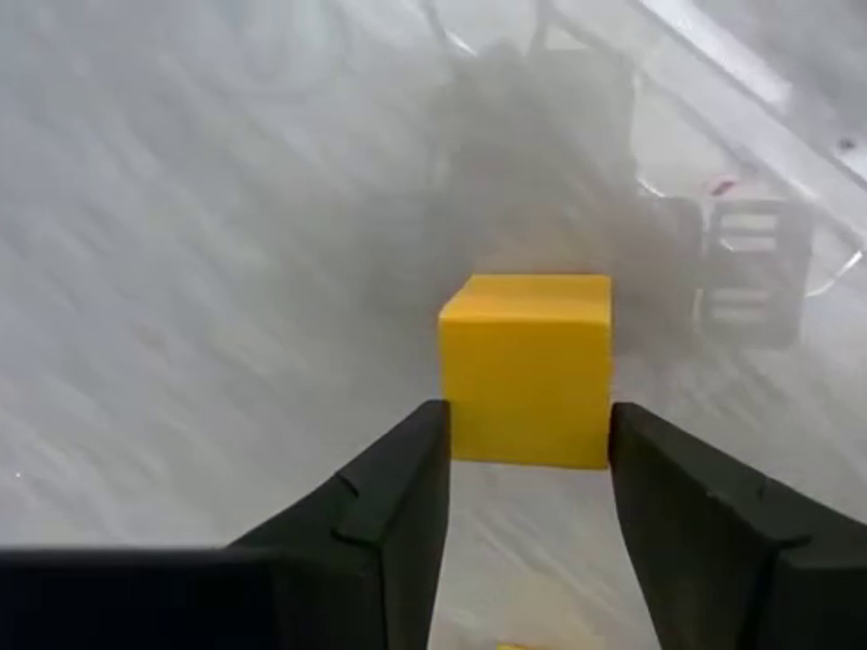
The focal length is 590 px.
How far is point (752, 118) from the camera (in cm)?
11.7
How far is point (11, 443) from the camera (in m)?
0.167
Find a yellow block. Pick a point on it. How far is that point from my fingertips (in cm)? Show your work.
Where the fingertips would meet: at (533, 424), depth: about 10.9 cm
Yellow block: at (526, 369), depth: about 10.4 cm
Forward = object depth - fingertip depth = 10.4 - 10.9 = -0.5 cm
Right of the fingertips: about -0.2 cm
Down from the fingertips: about -1.1 cm
Total distance = sqrt(forward^2 + right^2 + down^2) = sqrt((-0.5)^2 + (-0.2)^2 + (-1.1)^2) = 1.2 cm
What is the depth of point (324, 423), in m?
0.152
